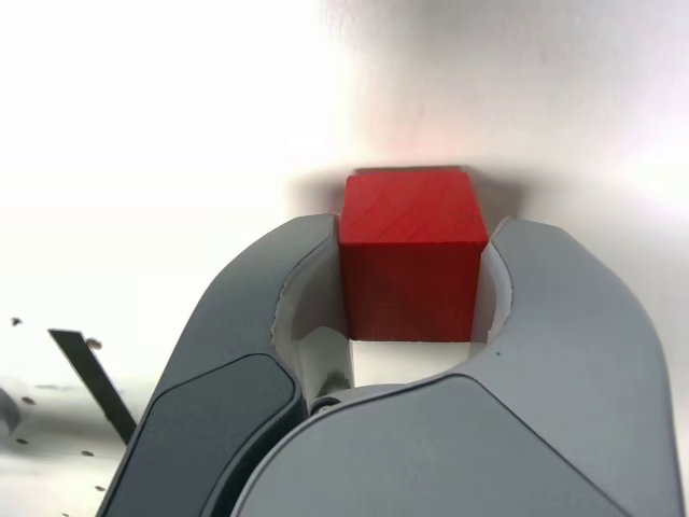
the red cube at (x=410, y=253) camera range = 10.9 cm
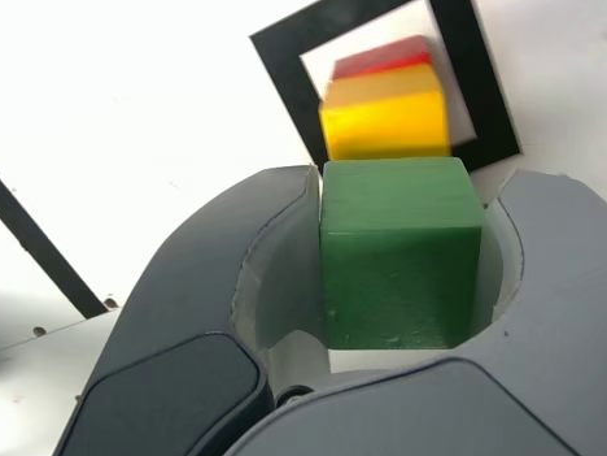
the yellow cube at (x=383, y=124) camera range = 16.6 cm
